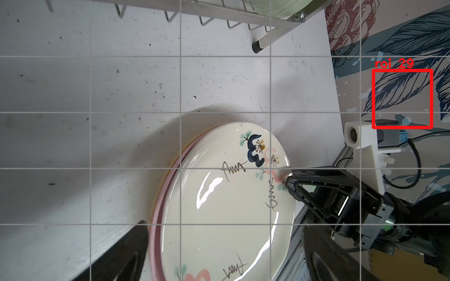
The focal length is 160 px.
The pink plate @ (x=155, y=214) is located 6.5 cm from the end effector's fingertips.
